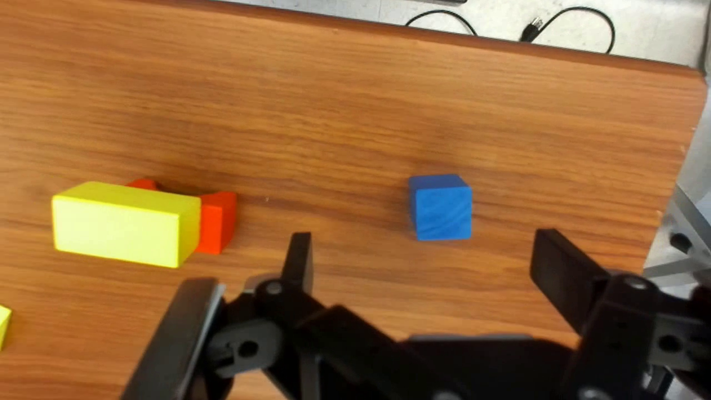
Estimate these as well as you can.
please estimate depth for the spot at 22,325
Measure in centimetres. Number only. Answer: 29.4
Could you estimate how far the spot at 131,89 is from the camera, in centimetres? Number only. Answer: 24.1
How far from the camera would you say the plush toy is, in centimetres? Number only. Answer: No plush toy in view.
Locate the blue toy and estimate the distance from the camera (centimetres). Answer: 443,213, 22.6 centimetres
